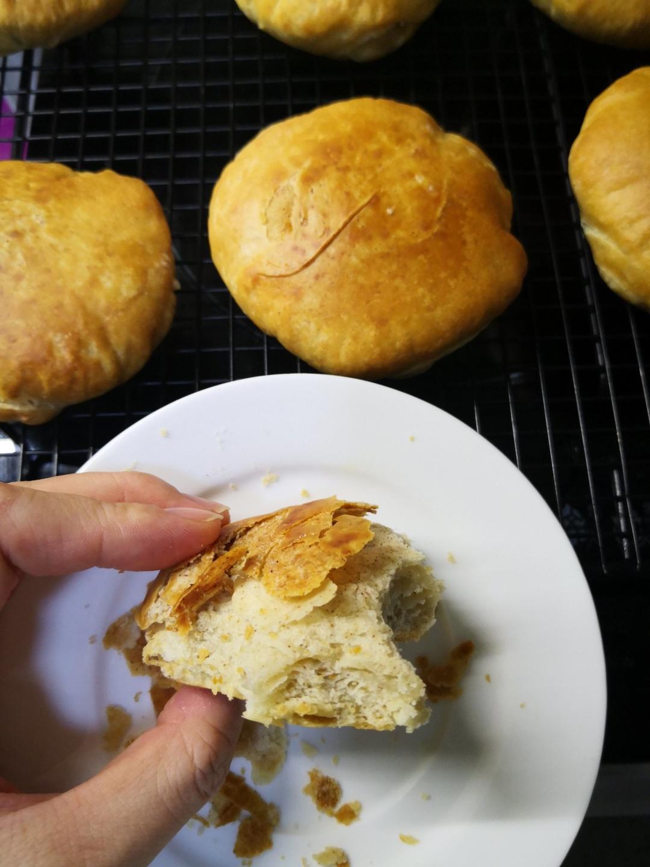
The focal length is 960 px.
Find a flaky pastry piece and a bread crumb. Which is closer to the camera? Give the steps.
Flaky pastry piece: pixel (300, 619), depth ≈ 21.7 cm
Bread crumb: pixel (445, 673), depth ≈ 26.3 cm
Comparison: 21.7 < 26.3
Closer to the camera: flaky pastry piece
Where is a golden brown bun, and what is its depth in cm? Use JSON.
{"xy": [365, 236], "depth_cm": 27.1}
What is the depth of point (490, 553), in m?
0.261
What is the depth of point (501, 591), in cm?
25.9
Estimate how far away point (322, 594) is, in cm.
21.6
